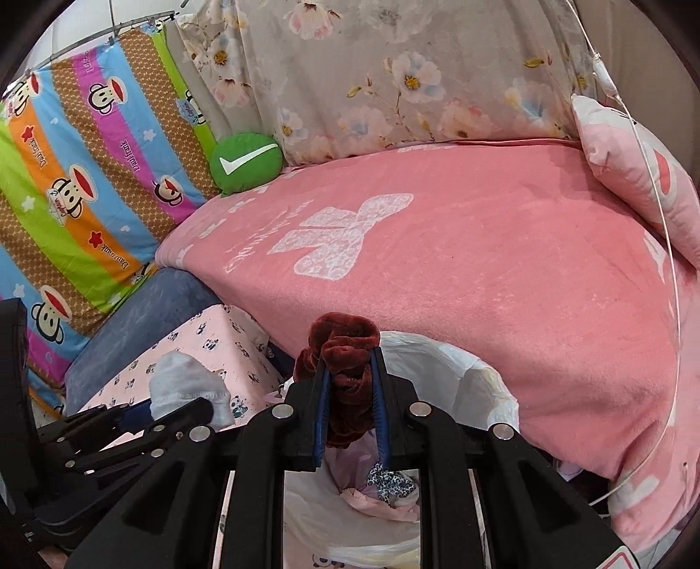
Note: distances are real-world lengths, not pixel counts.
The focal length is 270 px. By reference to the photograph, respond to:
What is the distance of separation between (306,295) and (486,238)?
26.7 cm

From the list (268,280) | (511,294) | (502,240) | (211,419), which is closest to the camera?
(211,419)

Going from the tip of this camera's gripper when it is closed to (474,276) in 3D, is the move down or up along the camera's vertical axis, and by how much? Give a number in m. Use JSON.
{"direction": "up", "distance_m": 0.058}

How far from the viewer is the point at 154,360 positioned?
1.455 feet

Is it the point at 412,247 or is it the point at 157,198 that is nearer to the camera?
the point at 412,247

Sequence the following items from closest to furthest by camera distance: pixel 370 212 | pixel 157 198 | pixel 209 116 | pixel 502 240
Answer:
pixel 502 240 < pixel 370 212 < pixel 157 198 < pixel 209 116

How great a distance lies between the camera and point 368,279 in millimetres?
355

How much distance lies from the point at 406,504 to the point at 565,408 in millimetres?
249

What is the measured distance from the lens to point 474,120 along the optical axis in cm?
59.8

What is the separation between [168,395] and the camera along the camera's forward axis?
129mm

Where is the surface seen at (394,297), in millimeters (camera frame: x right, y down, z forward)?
(50, 3, 316)

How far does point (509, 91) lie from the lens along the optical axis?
471 mm

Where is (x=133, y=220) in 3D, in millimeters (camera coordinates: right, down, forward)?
(-860, -293, 782)

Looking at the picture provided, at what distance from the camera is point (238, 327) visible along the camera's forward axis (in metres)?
0.524

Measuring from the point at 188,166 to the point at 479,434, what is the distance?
51.64 inches

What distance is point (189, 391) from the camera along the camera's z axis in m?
0.137

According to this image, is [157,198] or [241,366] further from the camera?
[157,198]

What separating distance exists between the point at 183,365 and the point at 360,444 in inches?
10.75

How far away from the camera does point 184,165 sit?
3.032ft

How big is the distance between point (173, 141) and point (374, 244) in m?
1.077

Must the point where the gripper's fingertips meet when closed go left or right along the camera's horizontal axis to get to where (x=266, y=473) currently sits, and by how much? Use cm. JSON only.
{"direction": "left", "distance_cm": 2.1}

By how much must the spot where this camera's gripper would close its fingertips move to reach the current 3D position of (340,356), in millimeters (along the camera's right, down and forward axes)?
(-5, -15, -36)

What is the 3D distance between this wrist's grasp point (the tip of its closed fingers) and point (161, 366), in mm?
122

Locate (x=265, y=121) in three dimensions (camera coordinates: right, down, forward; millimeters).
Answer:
(-380, -766, 981)

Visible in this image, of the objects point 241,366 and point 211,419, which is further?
point 241,366

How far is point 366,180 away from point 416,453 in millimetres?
675

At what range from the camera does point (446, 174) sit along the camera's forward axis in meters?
0.534
